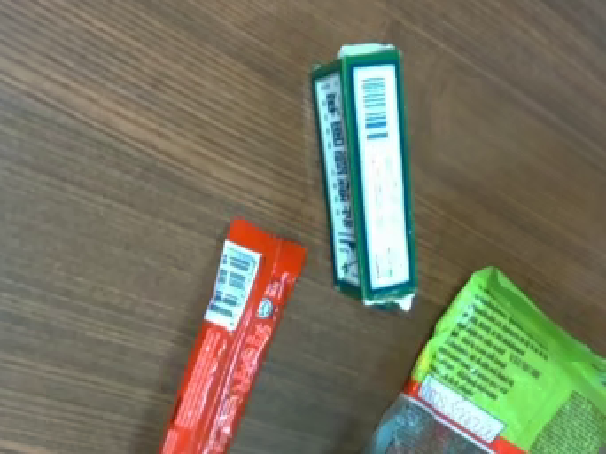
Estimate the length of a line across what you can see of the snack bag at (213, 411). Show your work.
Actual size ≈ 2.7 cm
Endpoints: (177, 398), (237, 420)
Size in pixels = √((237 - 177)² + (420 - 398)²) = 64 px
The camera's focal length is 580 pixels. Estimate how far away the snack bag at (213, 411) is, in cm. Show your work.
Distance = focal length · actual size / size in pixels = 580 · 2.7 / 64 = 24.5 cm
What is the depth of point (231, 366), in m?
0.237
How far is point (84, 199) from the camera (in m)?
0.213
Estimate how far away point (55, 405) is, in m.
0.221
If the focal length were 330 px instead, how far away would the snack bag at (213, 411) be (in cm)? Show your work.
Distance = focal length · actual size / size in pixels = 330 · 2.7 / 64 = 13.9 cm
